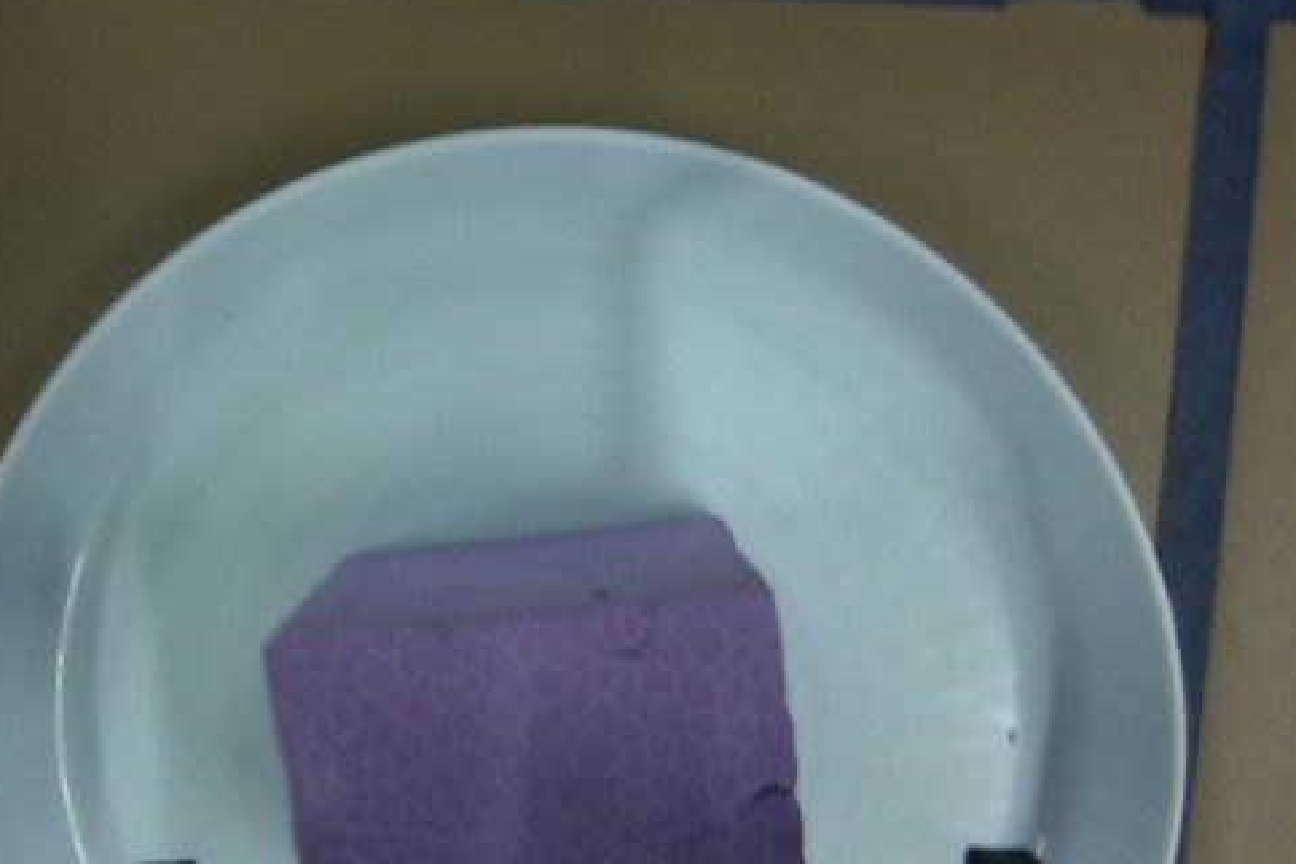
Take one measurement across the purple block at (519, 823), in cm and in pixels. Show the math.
Real size: about 6.6 cm
Endpoints: (297, 849), (795, 792)
Apparent size = sqrt((795 - 297)^2 + (849 - 792)^2) = 501 px
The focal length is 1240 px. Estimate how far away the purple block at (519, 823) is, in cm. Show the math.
Distance = focal length * real size / apparent size = 1240 * 6.6 / 501 = 16.3 cm
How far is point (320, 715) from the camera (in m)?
0.17
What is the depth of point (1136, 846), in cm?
20.7
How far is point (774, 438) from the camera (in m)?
0.21
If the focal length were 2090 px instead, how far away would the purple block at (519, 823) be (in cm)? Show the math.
Distance = focal length * real size / apparent size = 2090 * 6.6 / 501 = 27.5 cm
